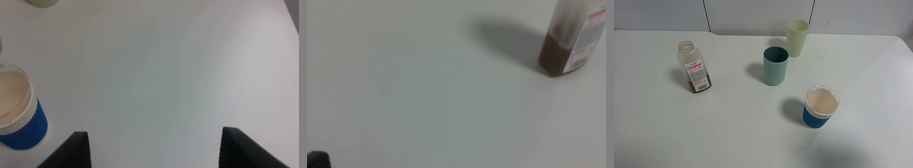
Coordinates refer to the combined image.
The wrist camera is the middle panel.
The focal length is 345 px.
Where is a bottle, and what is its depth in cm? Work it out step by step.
Pixel: (581, 17)
Opposite edges: (558, 0), (605, 24)
Span in pixels = sqrt((605 - 558)**2 + (24 - 0)**2) = 53 px
Physical span ~ 5.7 cm
Distance = focal length * physical span / span in pixels = 345 * 5.7 / 53 = 37.1 cm
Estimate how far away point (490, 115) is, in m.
0.38
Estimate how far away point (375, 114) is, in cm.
37.8
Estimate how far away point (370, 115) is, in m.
0.38
